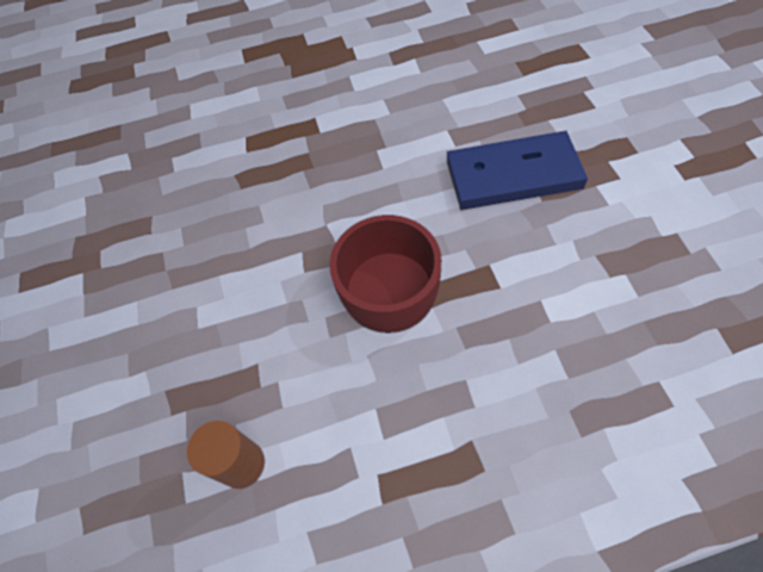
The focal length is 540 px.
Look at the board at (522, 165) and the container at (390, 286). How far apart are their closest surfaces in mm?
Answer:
53 mm
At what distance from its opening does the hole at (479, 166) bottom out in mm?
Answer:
7 mm
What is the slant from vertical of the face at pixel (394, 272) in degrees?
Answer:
90°
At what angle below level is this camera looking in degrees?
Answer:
62°
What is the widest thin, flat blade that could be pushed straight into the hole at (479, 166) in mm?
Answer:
9 mm
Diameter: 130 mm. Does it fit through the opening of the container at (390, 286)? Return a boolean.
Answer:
False
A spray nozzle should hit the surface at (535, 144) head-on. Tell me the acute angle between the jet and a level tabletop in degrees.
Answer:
90°
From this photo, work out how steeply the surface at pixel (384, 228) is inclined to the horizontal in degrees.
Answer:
89°
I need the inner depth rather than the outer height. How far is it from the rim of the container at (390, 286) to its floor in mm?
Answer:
41 mm
